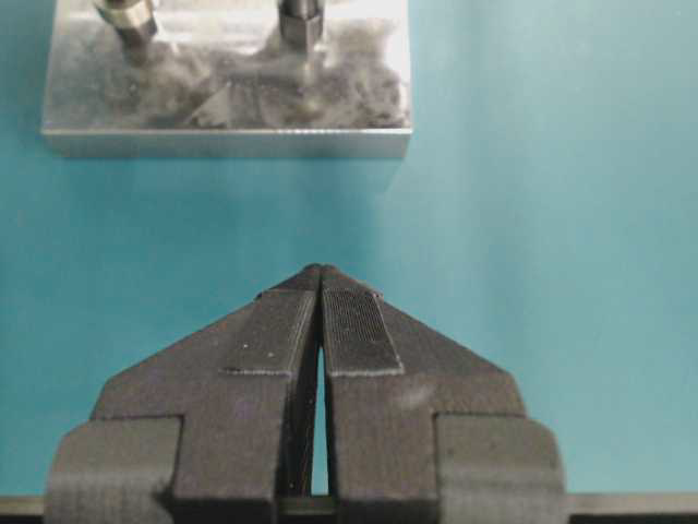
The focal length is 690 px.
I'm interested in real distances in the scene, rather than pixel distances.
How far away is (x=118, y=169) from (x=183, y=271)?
4.7 centimetres

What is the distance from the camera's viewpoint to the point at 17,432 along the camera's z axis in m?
0.23

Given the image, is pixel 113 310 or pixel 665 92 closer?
pixel 113 310

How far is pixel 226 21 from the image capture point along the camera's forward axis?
0.836 ft

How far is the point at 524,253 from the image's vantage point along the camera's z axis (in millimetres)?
250

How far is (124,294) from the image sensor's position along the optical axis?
242mm

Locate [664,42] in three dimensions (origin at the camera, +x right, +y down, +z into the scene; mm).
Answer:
(132, -87, 277)

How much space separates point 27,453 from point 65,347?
0.04m

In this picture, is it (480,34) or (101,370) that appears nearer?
(101,370)

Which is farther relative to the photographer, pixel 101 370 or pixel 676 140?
pixel 676 140

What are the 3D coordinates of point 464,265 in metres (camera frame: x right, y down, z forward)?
(0.045, 0.003, 0.248)

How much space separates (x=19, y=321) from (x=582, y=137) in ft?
0.71

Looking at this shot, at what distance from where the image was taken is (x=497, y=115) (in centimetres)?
26.6

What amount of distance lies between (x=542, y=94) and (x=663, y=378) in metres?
0.11

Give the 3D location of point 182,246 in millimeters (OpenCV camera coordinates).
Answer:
(-55, -4, 248)

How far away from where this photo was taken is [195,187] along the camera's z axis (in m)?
0.26

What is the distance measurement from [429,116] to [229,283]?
9.9cm

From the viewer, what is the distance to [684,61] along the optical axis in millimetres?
275

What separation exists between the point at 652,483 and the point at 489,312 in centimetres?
7.7

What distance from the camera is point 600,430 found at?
0.762 feet

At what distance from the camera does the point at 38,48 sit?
0.27 metres
